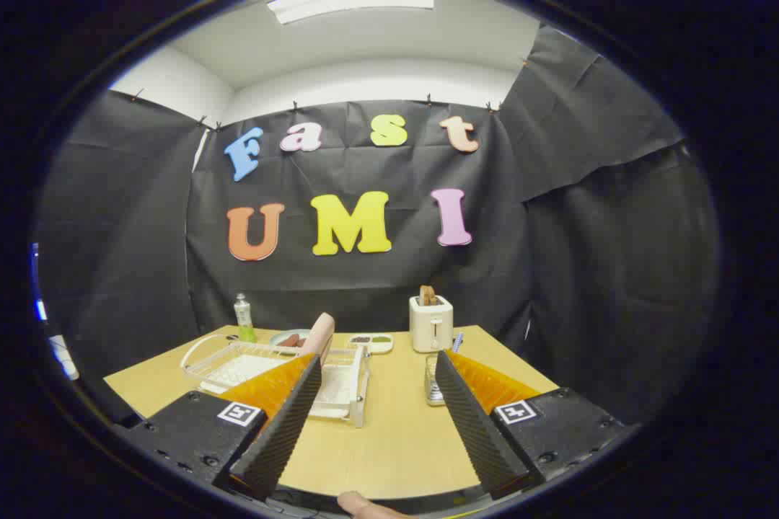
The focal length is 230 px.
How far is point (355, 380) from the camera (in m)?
0.355
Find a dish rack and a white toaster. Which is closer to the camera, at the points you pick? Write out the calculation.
Dish rack: pixel (243, 359), depth: about 54.8 cm
White toaster: pixel (428, 318), depth: about 66.0 cm
Depths: 54.8 < 66.0
Answer: dish rack
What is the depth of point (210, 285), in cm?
97.1
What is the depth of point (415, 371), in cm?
55.2
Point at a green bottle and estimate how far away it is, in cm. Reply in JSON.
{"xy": [243, 307], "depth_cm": 72.4}
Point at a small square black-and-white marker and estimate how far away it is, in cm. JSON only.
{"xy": [239, 413], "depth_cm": 5.7}
